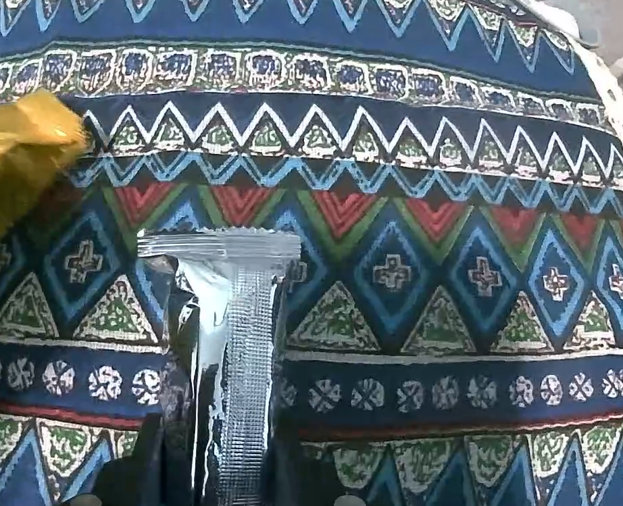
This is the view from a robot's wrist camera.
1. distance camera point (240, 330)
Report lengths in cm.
10
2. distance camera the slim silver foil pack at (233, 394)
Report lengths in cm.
10
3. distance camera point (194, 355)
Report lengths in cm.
10
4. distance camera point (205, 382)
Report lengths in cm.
10
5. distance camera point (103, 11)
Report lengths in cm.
20
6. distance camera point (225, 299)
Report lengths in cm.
11
